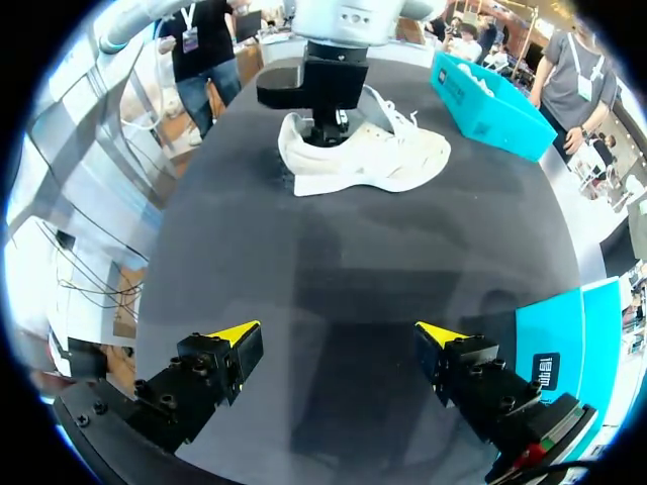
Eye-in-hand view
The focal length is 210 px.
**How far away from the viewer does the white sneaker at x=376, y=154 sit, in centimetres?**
27.0 cm

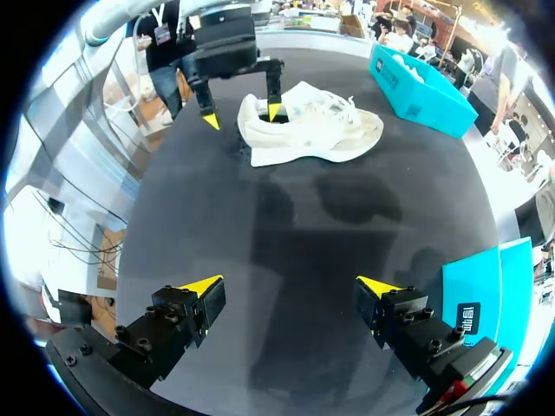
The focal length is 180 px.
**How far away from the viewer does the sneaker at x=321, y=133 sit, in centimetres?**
27.3 cm

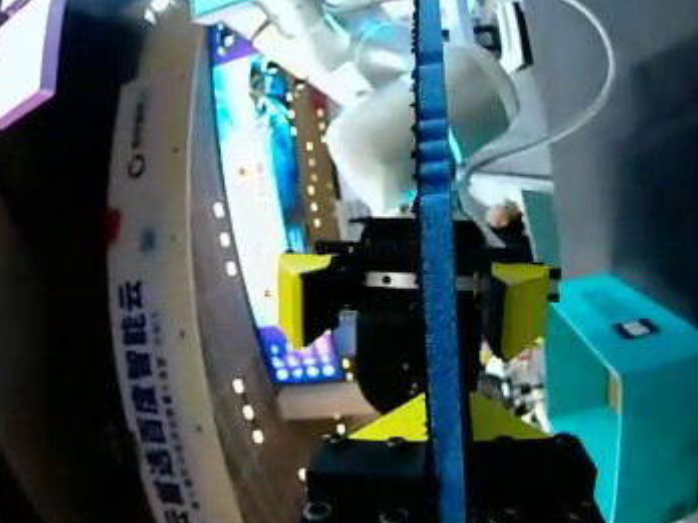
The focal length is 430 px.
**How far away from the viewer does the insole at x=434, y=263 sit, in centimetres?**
7.9 cm

